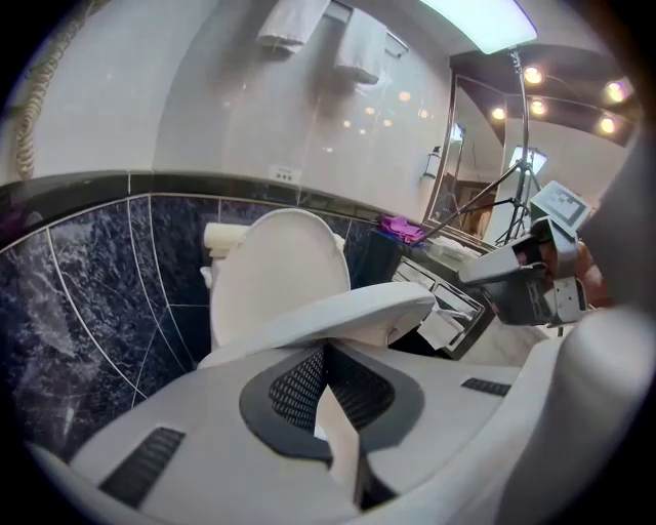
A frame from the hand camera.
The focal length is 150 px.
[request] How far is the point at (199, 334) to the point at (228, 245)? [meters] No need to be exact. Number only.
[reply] 0.51
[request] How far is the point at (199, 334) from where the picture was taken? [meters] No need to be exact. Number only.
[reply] 0.55
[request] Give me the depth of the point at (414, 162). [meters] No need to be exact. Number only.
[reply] 0.58
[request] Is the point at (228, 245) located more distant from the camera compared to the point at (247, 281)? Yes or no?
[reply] Yes.
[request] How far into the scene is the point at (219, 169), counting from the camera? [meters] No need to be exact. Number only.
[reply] 0.35
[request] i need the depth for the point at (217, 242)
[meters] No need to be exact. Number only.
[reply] 0.37
